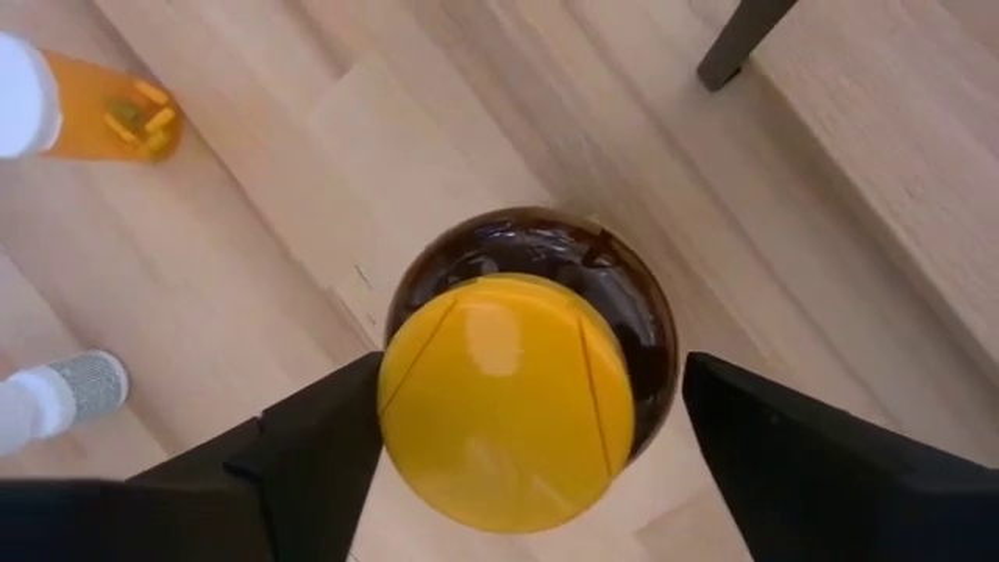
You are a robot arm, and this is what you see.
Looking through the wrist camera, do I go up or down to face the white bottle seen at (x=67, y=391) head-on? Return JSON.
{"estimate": "down"}

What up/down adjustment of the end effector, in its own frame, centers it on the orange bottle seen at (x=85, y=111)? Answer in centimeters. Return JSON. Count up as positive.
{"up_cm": 5.0}

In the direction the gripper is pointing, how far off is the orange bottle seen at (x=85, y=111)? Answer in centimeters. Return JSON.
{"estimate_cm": 11.2}

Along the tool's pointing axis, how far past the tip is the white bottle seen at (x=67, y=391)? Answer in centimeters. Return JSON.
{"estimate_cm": 11.4}

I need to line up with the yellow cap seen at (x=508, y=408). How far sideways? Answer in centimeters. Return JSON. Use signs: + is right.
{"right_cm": -0.9}

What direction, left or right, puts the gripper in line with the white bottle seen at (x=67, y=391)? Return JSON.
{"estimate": "left"}

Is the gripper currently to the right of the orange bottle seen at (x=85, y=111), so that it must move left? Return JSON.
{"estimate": true}

